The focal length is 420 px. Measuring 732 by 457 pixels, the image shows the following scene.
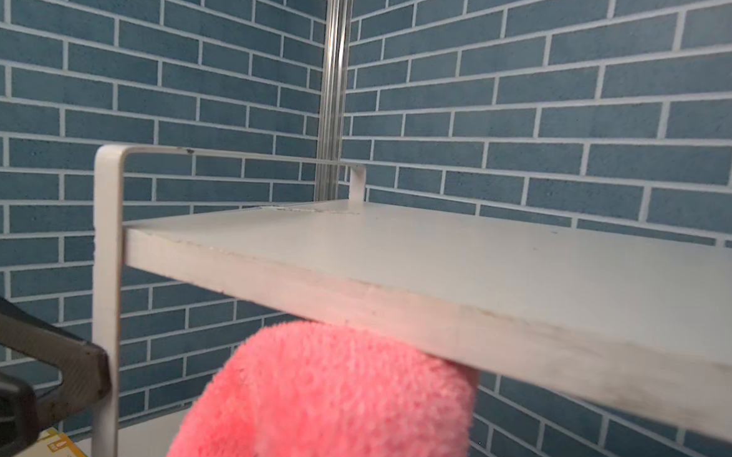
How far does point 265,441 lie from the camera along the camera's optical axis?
7.2 centimetres

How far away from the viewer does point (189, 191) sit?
25.63 inches

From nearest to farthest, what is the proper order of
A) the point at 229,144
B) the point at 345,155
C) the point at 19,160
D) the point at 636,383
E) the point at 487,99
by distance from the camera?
1. the point at 636,383
2. the point at 19,160
3. the point at 487,99
4. the point at 229,144
5. the point at 345,155

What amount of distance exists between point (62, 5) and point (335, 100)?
0.476 meters

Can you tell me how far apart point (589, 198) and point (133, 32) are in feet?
2.079

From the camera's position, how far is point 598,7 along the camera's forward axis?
0.531 m

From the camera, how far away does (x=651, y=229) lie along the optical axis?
0.512 metres

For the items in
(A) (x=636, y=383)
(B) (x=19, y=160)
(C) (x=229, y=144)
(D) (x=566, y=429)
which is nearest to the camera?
(A) (x=636, y=383)

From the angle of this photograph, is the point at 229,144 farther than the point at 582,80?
Yes

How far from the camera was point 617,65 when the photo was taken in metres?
0.523

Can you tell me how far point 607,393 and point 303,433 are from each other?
0.181ft

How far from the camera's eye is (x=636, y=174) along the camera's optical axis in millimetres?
518

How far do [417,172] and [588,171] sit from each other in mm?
241

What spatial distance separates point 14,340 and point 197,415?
0.069m

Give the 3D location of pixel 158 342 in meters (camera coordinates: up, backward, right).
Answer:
(-0.178, -0.650, -0.345)

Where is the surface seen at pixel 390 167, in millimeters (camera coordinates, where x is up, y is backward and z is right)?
(100, -750, 37)

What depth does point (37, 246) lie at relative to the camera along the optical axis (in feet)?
1.646

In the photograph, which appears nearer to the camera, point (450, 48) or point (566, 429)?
point (566, 429)

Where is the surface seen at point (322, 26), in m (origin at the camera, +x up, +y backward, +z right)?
(0.362, -0.793, -0.087)

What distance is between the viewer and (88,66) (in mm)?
514

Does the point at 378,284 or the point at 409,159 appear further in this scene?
the point at 409,159

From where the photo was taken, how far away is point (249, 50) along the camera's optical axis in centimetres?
68.9

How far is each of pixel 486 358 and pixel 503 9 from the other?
61.8cm
